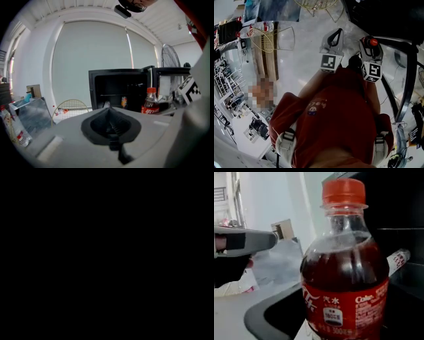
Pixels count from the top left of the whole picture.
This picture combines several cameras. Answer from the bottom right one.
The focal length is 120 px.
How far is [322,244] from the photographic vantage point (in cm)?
7.2

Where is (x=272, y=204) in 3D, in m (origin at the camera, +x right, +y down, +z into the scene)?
(-0.634, -0.638, 1.415)

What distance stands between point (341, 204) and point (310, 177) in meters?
1.31

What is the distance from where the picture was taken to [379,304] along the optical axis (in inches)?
2.69

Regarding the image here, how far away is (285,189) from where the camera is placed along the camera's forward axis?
3.669ft

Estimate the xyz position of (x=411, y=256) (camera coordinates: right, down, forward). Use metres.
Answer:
(0.388, 0.020, 0.407)

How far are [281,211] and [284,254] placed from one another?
541 mm

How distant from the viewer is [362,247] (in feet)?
0.21

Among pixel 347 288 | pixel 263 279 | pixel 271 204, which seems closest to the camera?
pixel 347 288

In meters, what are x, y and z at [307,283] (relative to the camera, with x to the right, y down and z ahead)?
(-0.007, 0.017, 0.075)

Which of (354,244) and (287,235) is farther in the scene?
(287,235)

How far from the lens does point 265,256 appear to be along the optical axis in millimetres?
1008

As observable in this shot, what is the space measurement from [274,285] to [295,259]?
0.31 metres

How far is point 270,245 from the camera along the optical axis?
0.589ft

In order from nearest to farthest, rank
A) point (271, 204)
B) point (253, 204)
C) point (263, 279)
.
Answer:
point (263, 279), point (271, 204), point (253, 204)

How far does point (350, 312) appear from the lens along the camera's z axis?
0.07 metres

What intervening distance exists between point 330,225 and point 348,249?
0.02 meters

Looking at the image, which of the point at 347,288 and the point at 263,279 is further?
the point at 263,279

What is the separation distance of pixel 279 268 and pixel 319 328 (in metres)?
1.08

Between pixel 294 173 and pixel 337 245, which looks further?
pixel 294 173

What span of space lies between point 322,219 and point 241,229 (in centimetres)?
112.3

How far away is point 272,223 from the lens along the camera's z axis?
62.19 inches

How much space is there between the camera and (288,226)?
4.185 ft
